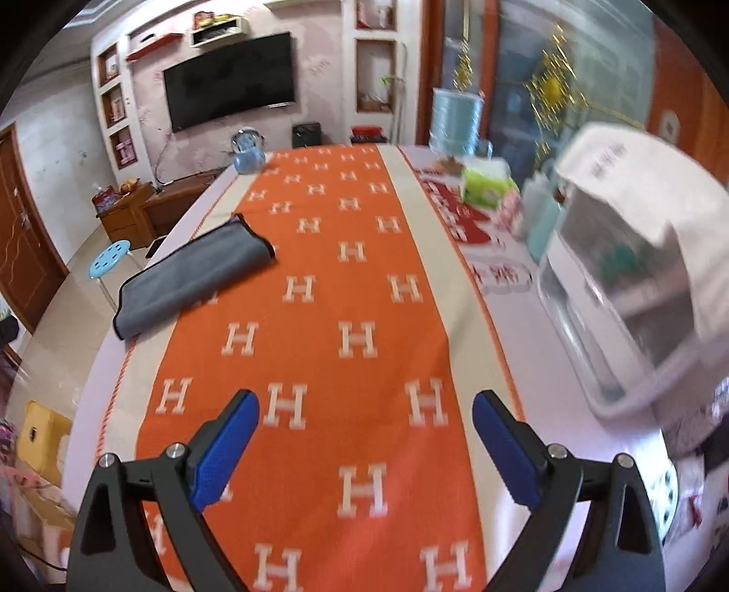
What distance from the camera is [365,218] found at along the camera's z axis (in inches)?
20.60

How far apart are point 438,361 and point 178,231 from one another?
622mm

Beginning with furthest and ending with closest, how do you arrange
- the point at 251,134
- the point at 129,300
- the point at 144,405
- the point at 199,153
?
1. the point at 199,153
2. the point at 251,134
3. the point at 129,300
4. the point at 144,405

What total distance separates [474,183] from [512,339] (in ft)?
1.312

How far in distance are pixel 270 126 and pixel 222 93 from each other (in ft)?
1.761

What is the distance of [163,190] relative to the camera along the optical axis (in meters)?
1.832

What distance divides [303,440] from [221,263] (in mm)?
313

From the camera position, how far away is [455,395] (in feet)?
0.924

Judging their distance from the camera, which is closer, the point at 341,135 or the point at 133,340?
the point at 133,340

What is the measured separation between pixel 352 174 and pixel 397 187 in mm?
142

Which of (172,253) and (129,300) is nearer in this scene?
(129,300)

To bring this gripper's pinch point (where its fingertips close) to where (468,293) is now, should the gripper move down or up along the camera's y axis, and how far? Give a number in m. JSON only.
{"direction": "up", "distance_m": 0.064}

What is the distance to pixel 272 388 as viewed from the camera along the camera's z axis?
0.287 m

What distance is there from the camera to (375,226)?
19.86 inches

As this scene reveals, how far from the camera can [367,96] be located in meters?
1.648

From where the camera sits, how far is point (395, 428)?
25.9cm

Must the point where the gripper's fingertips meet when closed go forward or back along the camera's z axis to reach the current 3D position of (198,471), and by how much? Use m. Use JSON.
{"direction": "back", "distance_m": 0.070}

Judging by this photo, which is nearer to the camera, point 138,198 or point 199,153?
point 138,198

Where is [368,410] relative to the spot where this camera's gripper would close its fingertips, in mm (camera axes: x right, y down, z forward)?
(2, 63, 143)

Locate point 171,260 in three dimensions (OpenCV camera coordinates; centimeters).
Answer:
(-37.7, -10.2, 43.9)

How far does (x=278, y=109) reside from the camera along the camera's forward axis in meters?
1.695

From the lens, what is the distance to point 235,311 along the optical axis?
36.3 centimetres

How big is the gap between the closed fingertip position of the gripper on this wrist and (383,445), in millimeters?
150

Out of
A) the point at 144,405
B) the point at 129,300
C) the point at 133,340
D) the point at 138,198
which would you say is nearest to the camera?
the point at 144,405

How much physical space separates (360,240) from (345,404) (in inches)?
11.58

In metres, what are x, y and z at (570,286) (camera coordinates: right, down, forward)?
(0.254, -0.033, 0.278)

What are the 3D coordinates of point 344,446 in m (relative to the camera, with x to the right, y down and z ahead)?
(-0.021, 0.129, 0.247)
